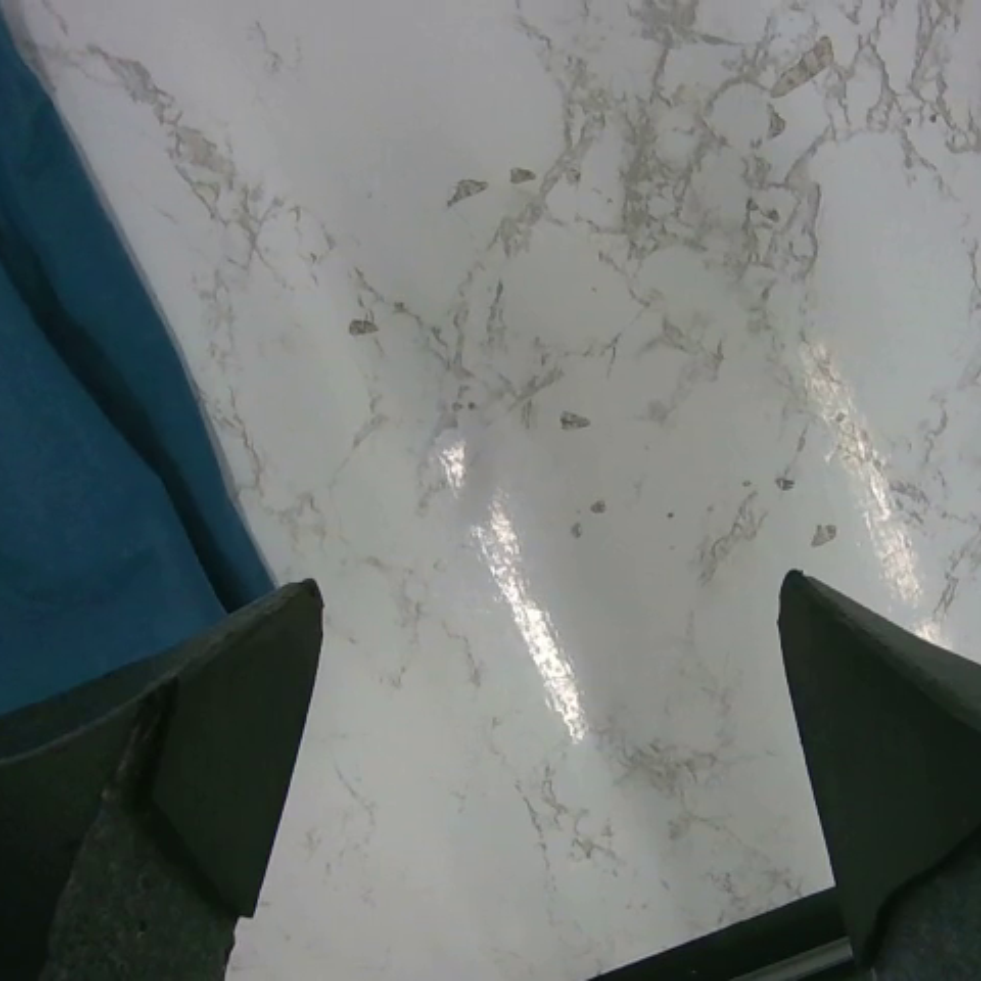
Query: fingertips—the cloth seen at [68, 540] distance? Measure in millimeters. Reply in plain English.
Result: roughly 217 mm
